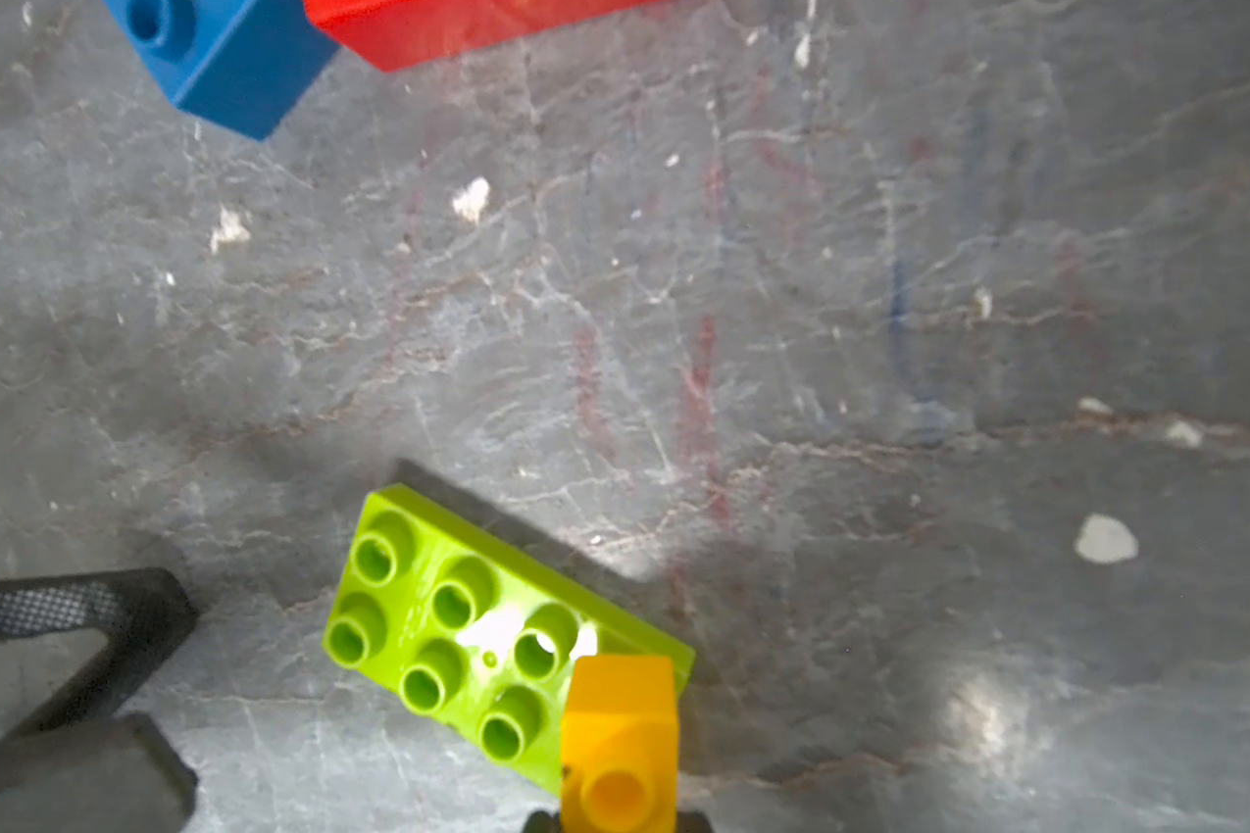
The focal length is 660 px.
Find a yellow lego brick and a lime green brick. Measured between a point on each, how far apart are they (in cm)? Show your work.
Yellow lego brick: pixel (620, 731), depth ≈ 8.5 cm
Lime green brick: pixel (463, 625), depth ≈ 10.8 cm
Difference in the image plane ≈ 2.7 cm
Depth difference = 10.8 - 8.5 = 2.3 cm
Distance = sqrt(difference in the image plane^2 + depth difference^2) = sqrt(2.7^2 + 2.3^2) = 3.5 cm
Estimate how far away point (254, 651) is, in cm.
13.7
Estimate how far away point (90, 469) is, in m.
0.14
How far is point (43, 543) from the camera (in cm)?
14.9
